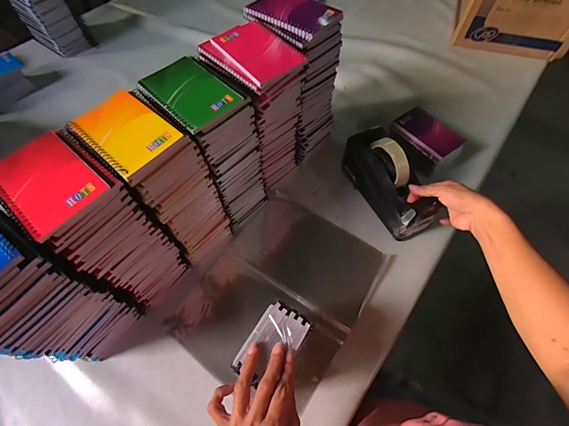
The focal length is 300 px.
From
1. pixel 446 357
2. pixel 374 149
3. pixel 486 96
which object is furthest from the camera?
pixel 446 357

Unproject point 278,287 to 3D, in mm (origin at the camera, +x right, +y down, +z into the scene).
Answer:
(-11, 127, 507)

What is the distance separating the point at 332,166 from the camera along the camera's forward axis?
64.2 cm

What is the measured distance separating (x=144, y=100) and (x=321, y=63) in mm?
276

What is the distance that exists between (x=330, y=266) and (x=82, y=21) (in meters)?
0.91

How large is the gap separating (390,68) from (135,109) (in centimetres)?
68.8

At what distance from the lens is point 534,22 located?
730 mm

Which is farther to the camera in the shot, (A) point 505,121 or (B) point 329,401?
(A) point 505,121

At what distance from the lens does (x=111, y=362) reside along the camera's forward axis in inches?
18.05

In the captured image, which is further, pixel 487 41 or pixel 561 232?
pixel 561 232

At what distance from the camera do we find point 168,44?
34.05 inches

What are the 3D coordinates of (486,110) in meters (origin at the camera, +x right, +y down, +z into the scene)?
(0.457, -0.232, 0.675)

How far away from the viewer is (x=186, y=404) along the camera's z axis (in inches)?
16.89

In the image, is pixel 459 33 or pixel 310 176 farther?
pixel 459 33

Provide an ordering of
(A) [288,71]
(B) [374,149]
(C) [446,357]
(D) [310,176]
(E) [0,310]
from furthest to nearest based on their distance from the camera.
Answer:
(C) [446,357] > (D) [310,176] > (B) [374,149] > (A) [288,71] > (E) [0,310]

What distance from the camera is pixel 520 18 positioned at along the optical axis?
735 millimetres

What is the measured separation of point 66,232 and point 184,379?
0.28 metres

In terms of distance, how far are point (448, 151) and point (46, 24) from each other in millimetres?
988

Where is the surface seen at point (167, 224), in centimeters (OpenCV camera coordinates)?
(-16.7, 1.6, 42.7)

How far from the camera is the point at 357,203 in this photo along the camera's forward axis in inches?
23.54

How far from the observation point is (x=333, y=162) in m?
0.65

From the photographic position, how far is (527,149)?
5.001ft

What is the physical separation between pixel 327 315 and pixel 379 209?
21.8 cm
